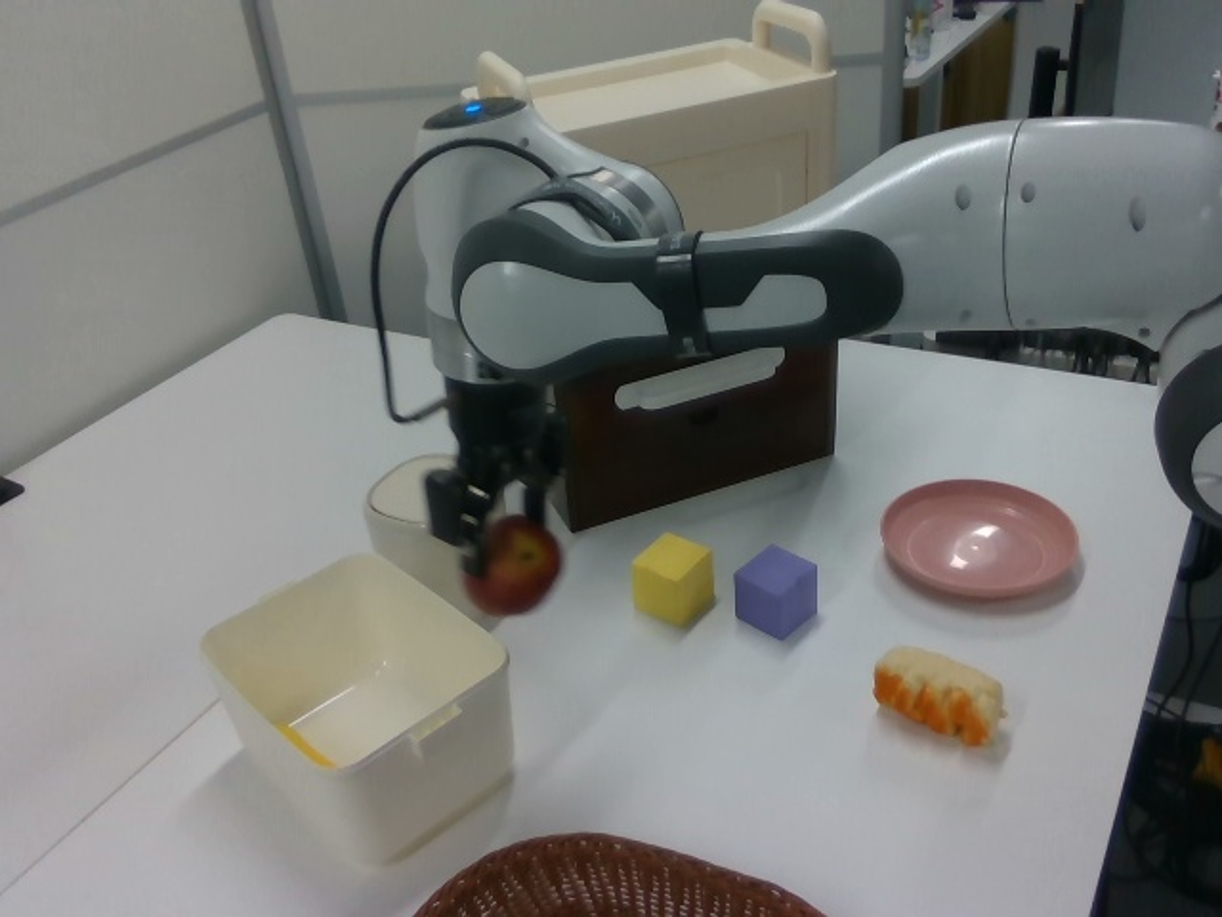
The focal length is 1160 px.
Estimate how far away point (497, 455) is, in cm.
86.7
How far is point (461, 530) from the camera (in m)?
0.861
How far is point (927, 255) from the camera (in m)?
0.596
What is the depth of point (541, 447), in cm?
94.2
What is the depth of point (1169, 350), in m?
0.602
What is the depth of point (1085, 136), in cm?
57.9
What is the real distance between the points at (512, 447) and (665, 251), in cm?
29.6
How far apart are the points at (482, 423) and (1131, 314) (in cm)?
43.0
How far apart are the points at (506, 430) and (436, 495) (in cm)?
7.0
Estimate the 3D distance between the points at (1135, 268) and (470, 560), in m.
0.518
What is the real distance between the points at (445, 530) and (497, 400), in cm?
11.4
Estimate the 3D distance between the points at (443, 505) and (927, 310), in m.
0.383
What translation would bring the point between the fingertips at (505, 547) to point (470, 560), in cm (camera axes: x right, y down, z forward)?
-2.3, 0.7, -4.2
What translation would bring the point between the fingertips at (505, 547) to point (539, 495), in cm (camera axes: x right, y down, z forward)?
2.8, -4.1, -0.1
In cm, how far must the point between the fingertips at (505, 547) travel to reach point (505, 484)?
7.1
